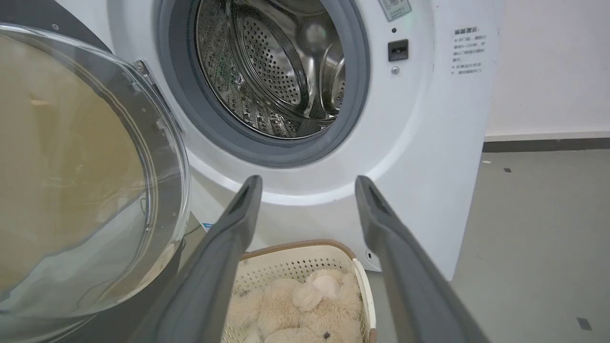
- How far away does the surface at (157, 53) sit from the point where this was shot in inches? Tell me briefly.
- Roughly 14.7 inches.
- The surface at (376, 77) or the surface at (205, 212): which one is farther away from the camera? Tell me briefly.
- The surface at (205, 212) is further away.
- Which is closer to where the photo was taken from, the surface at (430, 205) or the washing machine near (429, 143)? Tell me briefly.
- The closer one is the washing machine near (429, 143).
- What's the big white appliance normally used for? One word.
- Washing
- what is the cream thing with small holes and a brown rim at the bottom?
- a laundry basket
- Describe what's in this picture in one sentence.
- A gripper's two fingers point toward an open, empty front-load washing machine, with a basket holding fluffy beige plush items on the floor in front of it.
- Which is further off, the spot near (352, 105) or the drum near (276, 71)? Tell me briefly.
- I think the drum.
